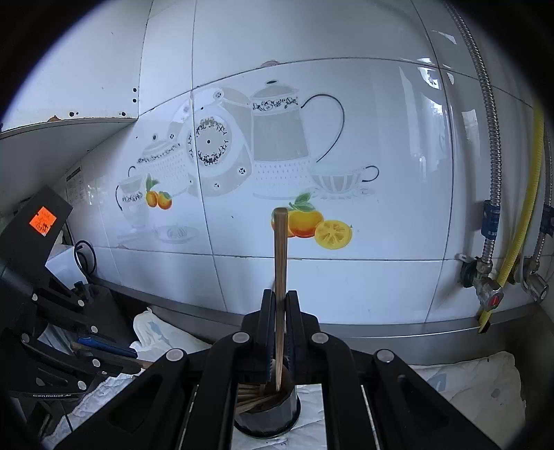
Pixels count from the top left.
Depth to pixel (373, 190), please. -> 22.0 cm
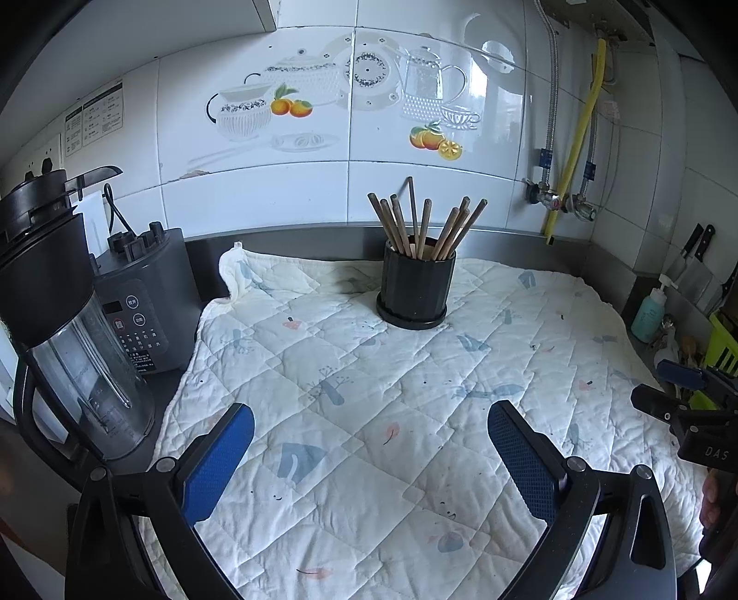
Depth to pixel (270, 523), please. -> 18.5 cm
